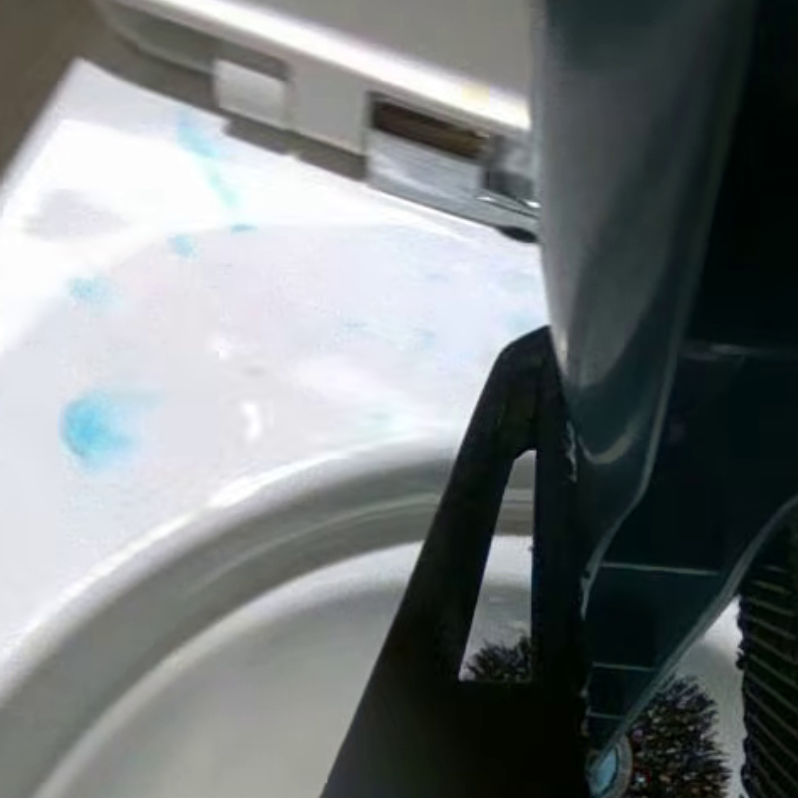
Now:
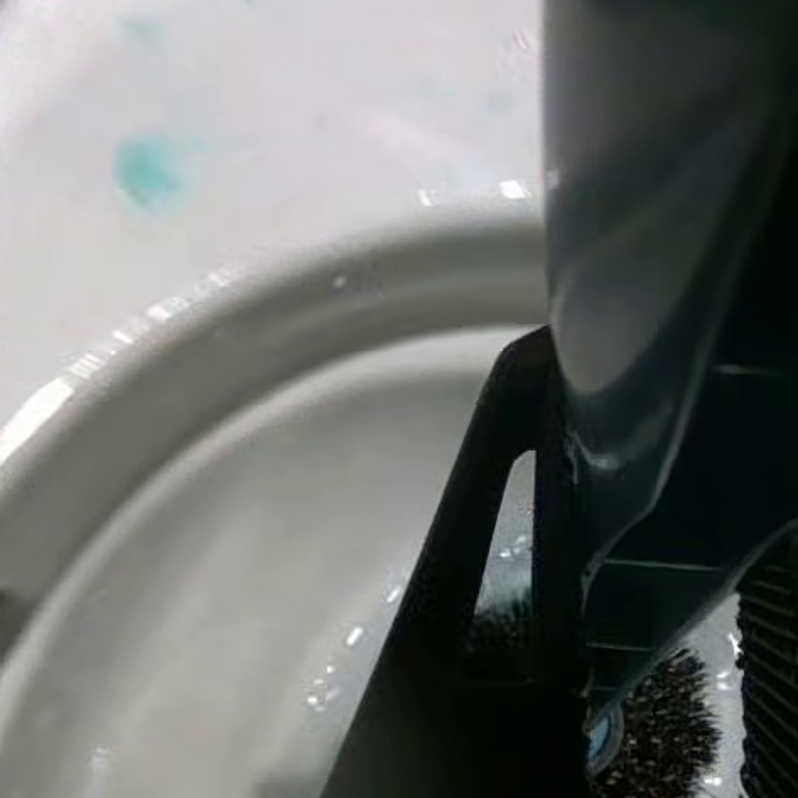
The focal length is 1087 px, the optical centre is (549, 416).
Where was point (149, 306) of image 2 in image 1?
[94, 563]
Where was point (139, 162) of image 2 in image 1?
[85, 421]
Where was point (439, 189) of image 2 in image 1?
[372, 429]
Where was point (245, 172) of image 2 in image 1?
[186, 424]
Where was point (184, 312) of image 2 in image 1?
[128, 565]
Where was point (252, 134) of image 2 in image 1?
[192, 386]
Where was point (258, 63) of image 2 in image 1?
[198, 318]
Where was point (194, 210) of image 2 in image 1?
[137, 464]
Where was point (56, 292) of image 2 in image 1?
[4, 554]
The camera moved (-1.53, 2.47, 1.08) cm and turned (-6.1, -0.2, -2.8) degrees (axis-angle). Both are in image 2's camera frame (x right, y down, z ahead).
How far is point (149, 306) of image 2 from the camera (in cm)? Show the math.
In image 1: (94, 563)
Lens distortion: small
Corrected for the turn = (94, 563) rotated by (6.1, 0.2, 2.8) degrees = (98, 424)
Shift in y = 424 − 306 = 118 px
Pixels from centre = 424 − 416 = 8 px
Depth = (focal length × move down − pixels from centre × move ahead) / shift = (1087 × 2.47 − 8 × 1.08) / 118 = (2684.89 − 8.64) / 118 = 2676.25 / 118 = 22.7 cm
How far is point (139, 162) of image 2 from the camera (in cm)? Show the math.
In image 1: (85, 421)
Lens distortion: small
Corrected for the turn = (85, 421) rotated by (6.1, 0.2, 2.8) degrees = (90, 282)
Shift in y = 282 − 162 = 120 px
Pixels from centre = 282 − 416 = -134 px
Depth = (focal length × move down − pixels from centre × move ahead) / shift = (1087 × 2.47 − (-134) × 1.08) / 120 = (2684.89 − (-144.72)) / 120 = 2829.61 / 120 = 23.6 cm
